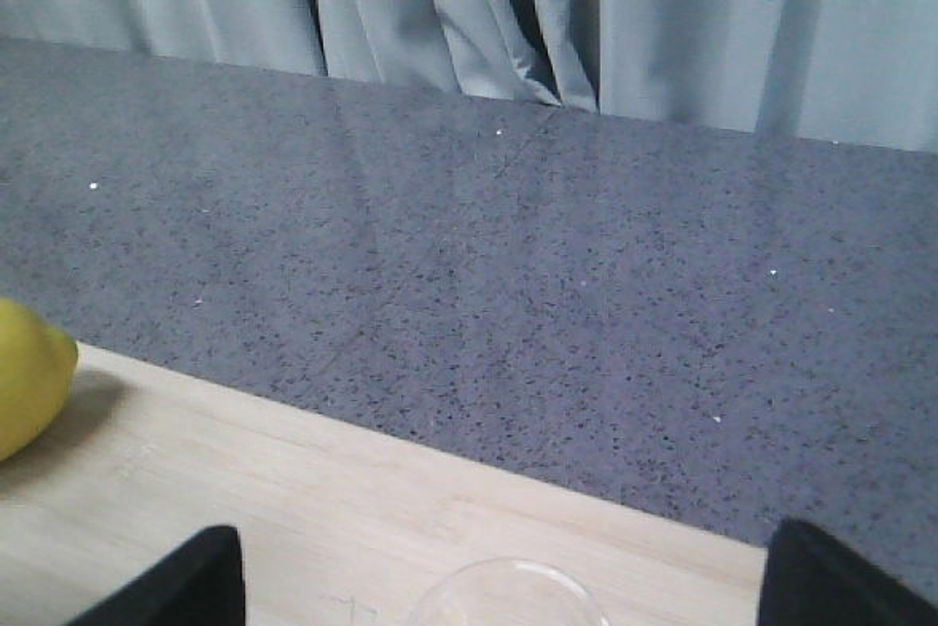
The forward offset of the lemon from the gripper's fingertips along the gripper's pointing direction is 18.4 cm.
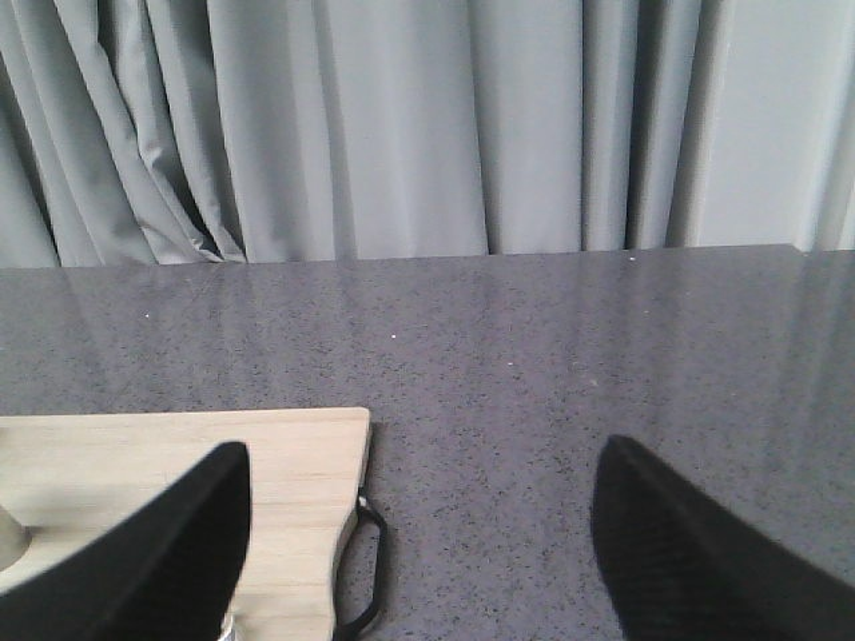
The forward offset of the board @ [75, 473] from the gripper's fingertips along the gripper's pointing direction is 27.9 cm.
